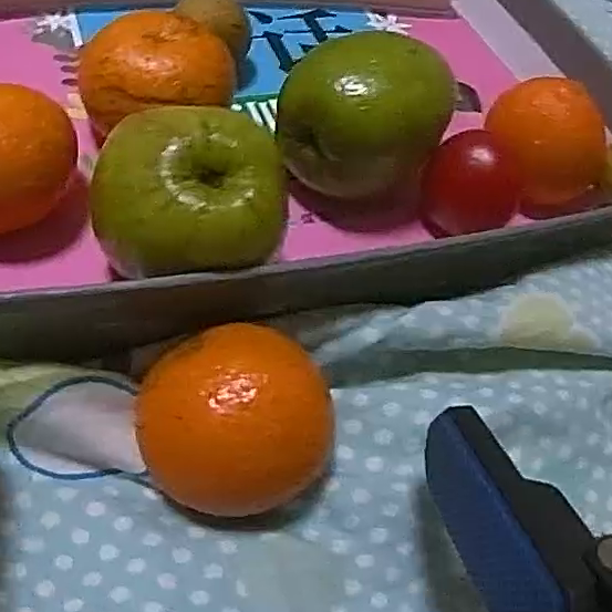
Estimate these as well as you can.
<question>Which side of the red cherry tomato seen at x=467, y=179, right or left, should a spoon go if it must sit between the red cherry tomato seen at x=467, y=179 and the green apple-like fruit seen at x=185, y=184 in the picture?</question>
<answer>left</answer>
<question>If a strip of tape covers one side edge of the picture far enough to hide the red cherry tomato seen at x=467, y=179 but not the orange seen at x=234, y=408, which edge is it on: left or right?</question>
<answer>right</answer>
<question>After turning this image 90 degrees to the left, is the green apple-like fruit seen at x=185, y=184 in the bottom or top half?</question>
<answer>bottom</answer>
